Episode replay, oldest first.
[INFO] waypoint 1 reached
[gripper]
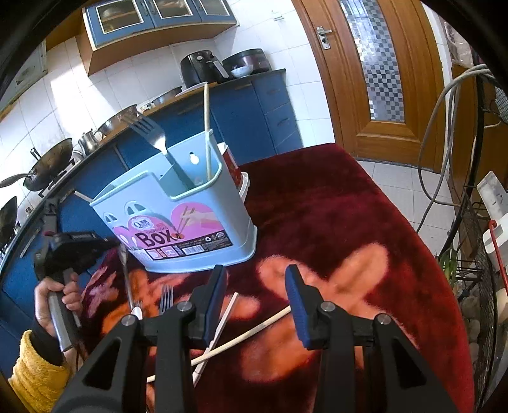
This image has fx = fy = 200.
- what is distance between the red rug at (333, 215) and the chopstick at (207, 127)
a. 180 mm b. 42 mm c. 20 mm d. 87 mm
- a. 180 mm
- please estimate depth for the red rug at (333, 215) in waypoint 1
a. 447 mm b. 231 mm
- b. 231 mm
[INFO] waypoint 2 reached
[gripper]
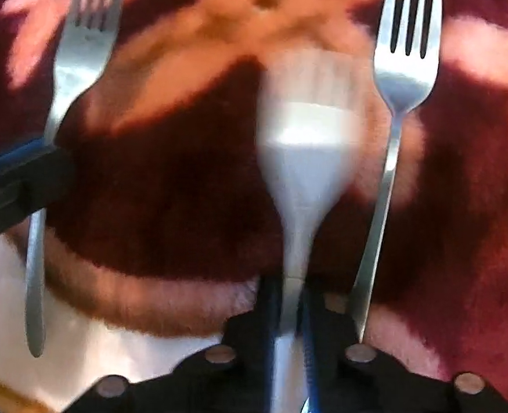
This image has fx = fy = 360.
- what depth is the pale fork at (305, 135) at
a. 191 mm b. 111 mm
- b. 111 mm
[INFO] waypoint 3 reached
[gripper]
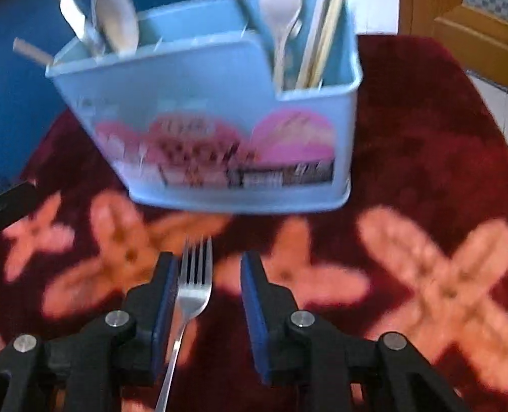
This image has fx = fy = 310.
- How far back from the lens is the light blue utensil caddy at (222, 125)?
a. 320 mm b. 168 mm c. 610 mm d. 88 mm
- b. 168 mm
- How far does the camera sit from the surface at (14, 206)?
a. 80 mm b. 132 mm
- b. 132 mm
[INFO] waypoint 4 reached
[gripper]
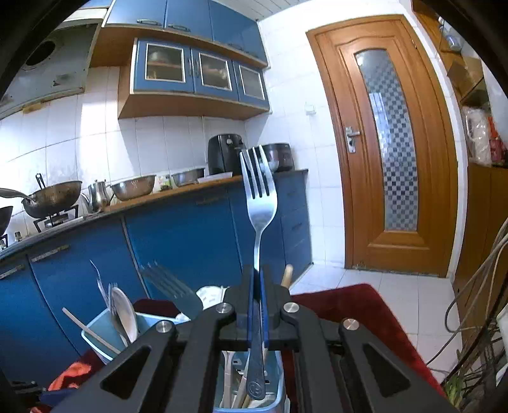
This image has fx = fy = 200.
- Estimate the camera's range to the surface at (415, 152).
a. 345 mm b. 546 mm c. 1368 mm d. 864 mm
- d. 864 mm
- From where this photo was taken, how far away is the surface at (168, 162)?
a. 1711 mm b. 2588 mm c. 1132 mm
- c. 1132 mm
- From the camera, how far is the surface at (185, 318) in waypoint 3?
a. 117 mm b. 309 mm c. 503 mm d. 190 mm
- d. 190 mm
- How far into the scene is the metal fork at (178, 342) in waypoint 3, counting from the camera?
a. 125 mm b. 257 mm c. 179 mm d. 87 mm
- c. 179 mm
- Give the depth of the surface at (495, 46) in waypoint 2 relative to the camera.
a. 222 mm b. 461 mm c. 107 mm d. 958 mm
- c. 107 mm
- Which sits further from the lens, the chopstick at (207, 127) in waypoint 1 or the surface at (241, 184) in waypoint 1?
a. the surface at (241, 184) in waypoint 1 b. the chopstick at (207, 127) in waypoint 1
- a. the surface at (241, 184) in waypoint 1
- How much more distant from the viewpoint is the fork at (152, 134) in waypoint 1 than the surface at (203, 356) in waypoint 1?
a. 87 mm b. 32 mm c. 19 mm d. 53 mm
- d. 53 mm
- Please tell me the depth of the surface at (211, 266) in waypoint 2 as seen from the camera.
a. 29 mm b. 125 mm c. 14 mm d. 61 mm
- b. 125 mm
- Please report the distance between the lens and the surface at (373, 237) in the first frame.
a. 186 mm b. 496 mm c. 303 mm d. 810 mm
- a. 186 mm
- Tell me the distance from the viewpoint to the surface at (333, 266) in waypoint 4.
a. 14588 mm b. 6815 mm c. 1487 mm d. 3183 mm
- c. 1487 mm
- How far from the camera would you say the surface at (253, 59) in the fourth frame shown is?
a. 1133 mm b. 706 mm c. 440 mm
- a. 1133 mm
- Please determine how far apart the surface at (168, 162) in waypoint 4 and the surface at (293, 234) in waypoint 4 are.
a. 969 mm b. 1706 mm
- a. 969 mm
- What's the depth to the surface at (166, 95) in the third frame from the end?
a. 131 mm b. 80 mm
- a. 131 mm
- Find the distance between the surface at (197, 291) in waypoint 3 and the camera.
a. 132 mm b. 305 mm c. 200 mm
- c. 200 mm
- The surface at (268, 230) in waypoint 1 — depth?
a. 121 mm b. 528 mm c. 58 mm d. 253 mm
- d. 253 mm
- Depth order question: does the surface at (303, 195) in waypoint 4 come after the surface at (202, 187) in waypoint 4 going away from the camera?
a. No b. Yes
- b. Yes
